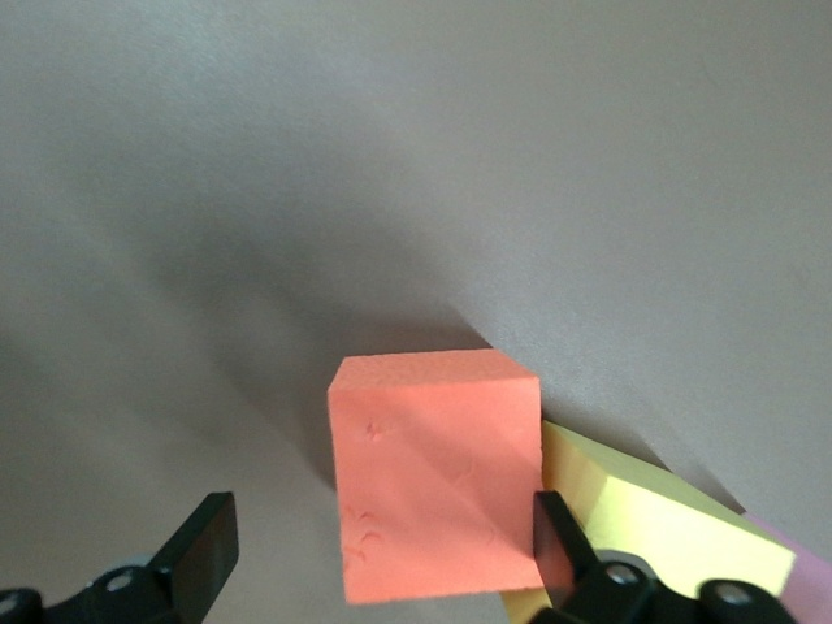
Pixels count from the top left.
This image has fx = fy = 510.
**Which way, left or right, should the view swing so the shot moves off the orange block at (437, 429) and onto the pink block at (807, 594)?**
Right

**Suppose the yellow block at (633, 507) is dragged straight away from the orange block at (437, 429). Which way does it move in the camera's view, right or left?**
Right

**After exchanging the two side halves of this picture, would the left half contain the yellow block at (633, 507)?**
Yes

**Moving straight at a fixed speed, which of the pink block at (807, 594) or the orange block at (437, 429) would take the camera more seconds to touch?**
The pink block

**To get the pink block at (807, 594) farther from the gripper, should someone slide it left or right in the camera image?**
Right

